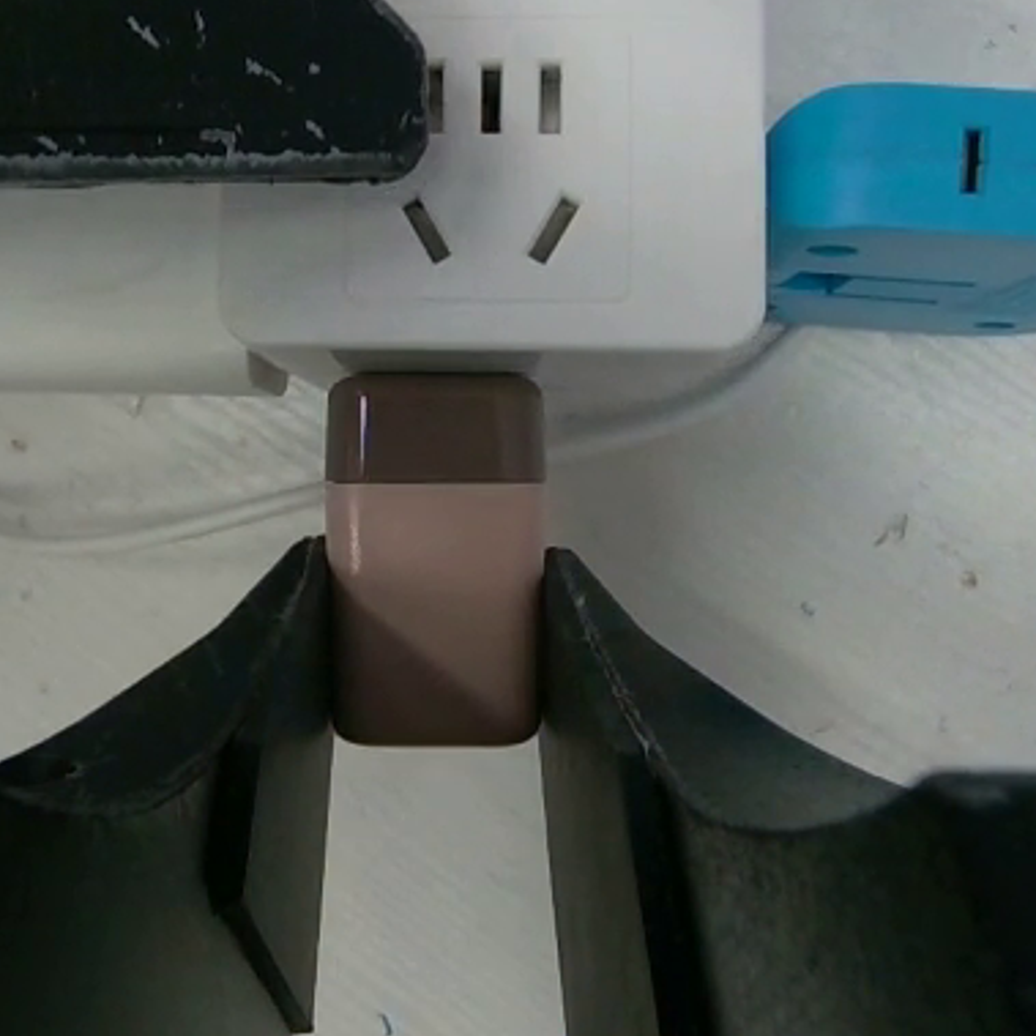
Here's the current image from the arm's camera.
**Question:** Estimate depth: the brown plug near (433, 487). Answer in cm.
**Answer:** The brown plug near (433, 487) sits about 12.6 cm away.

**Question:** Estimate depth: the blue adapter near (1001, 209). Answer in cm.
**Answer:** The blue adapter near (1001, 209) sits about 11.2 cm away.

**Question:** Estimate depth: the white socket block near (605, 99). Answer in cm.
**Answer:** The white socket block near (605, 99) sits about 11.3 cm away.

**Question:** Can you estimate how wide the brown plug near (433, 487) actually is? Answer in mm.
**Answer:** Probably around 25 mm.

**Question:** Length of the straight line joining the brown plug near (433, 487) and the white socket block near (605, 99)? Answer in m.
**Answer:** I get 0.047 m.

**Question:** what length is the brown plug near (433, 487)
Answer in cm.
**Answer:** Somewhere around 4.3 cm.

